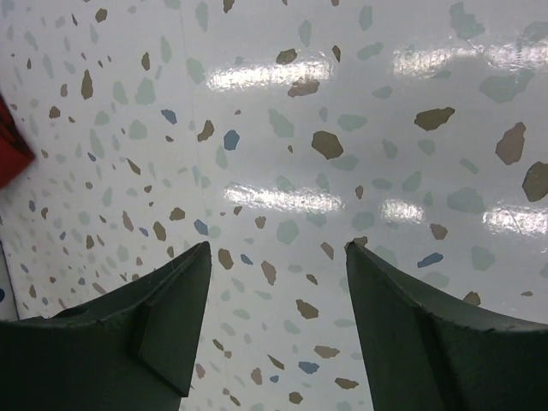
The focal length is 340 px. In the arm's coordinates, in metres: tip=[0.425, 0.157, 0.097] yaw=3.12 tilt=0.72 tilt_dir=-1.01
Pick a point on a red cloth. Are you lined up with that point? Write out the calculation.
Red cloth: pixel (15, 154)
Spot straight below the gripper: (334, 204)
Gap right in the image ≈ -0.340 m
Gap up in the image ≈ 0.016 m
Image right, in the arm's axes = (cos(yaw), sin(yaw)) = (cos(3.12), sin(3.12)) = (-1.000, 0.022)
Image up, in the arm's axes = (-sin(yaw), cos(yaw)) = (-0.022, -1.000)
Move = gap right · image right + gap up · image up = -0.340 · (-1.000, 0.022) + 0.016 · (-0.022, -1.000) = (0.340, -0.023) m
Goal = tip + move = (0.425, 0.157) + (0.340, -0.023) = (0.765, 0.134) m
Distance to move = √(0.340² + (-0.023)²) = 0.341 m
Lined up (within 0.02 m)? 0.341 ≥ 0.02, so no
